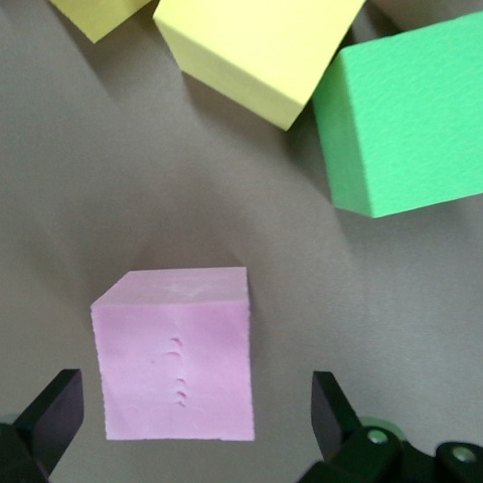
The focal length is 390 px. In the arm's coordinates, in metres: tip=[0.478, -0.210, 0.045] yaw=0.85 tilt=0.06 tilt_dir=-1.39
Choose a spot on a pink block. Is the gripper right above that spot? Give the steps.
Pink block: pixel (176, 353)
Spot straight below the gripper: (197, 393)
Offset right in the image ≈ -0.008 m
Offset up in the image ≈ 0.021 m
Image right, in the arm's axes = (cos(yaw), sin(yaw)) = (cos(0.85), sin(0.85)) = (0.660, 0.751)
Image up, in the arm's axes = (-sin(yaw), cos(yaw)) = (-0.751, 0.660)
Move = offset right × image right + offset up × image up = -0.008 × (0.660, 0.751) + 0.021 × (-0.751, 0.660) = (-0.021, 0.008) m
Target = tip + move = (0.478, -0.210) + (-0.021, 0.008) = (0.457, -0.202) m
Distance to move = √((-0.021)² + 0.008²) = 0.022 m
Lined up (within 0.02 m)? 0.022 ≥ 0.02, so no
